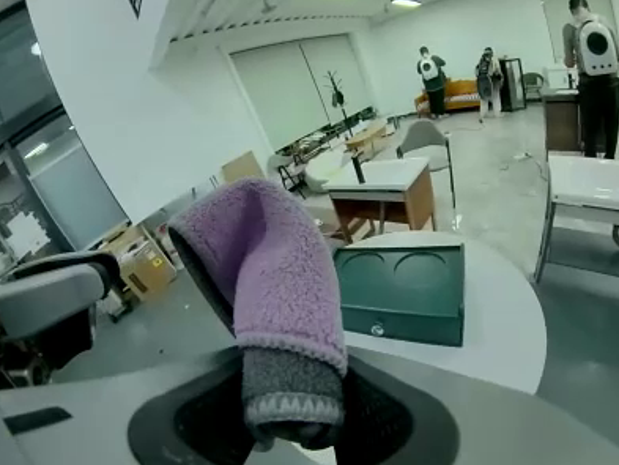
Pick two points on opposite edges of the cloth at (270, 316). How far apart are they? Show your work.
Actual size ≈ 4.3 cm
Edge pixels: (230, 333), (338, 290)
Size in pixels = sqrt((338 - 230)^2 + (333 - 290)^2) = 116 px
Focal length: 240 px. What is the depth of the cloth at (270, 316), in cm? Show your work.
Distance = focal length * actual size / size in pixels = 240 * 4.3 / 116 = 8.9 cm
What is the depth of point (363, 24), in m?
4.797
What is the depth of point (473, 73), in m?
3.811
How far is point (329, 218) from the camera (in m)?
2.473
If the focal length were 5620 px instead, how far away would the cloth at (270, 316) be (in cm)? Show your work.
Distance = focal length * actual size / size in pixels = 5620 * 4.3 / 116 = 208.3 cm
